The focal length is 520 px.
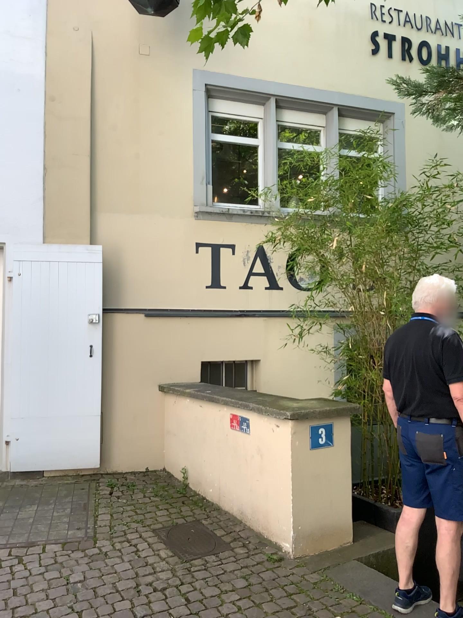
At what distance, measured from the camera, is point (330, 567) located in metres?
3.18

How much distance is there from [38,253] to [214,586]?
10.6ft

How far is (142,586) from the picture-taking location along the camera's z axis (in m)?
2.94

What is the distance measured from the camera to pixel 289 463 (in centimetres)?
336

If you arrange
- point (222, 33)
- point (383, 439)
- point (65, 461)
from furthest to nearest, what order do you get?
point (65, 461) → point (383, 439) → point (222, 33)

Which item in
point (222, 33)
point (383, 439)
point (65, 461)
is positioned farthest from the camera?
point (65, 461)

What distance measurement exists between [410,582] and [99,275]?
138 inches

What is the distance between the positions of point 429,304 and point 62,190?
12.2 ft

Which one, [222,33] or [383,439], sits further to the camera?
[383,439]

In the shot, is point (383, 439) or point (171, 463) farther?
point (171, 463)

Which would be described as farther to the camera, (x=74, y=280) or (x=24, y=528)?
(x=74, y=280)

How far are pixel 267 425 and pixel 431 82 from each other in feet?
7.51

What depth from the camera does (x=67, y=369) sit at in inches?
186

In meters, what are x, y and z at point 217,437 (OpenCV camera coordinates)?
(-0.13, 1.05, 4.20)

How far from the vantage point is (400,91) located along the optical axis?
2541 mm

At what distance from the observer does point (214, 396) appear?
14.3 ft

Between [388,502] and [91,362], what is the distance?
111 inches

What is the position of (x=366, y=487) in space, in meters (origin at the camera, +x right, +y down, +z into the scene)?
(1.12, 1.50, 4.30)

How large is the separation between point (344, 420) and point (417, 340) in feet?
3.89

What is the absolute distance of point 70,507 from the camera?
4.05 m

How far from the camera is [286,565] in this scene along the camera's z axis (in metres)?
3.19

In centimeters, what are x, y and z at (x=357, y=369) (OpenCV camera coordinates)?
(105, 52, 435)

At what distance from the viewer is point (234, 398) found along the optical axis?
13.5 feet
